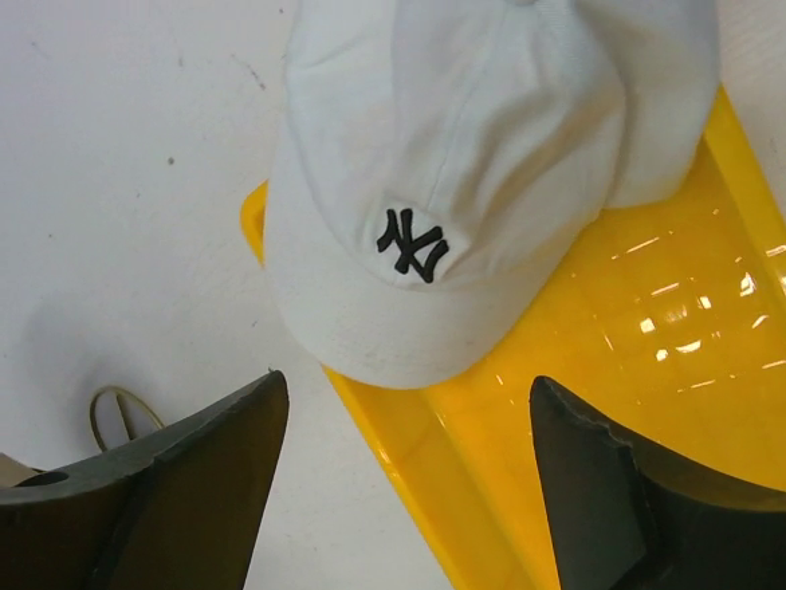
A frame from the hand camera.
Prompt: Which wording, farther from or closer to, turns 'the white brim is ___ the lens than the white cap seen at (460, 132)' into a correct statement?
Options: farther from | closer to
Response: farther from

Prompt: Should the photographer's focus distance for the white cap seen at (460, 132) be set farther or nearer compared with that for the white brim?
Options: nearer | farther
Response: nearer

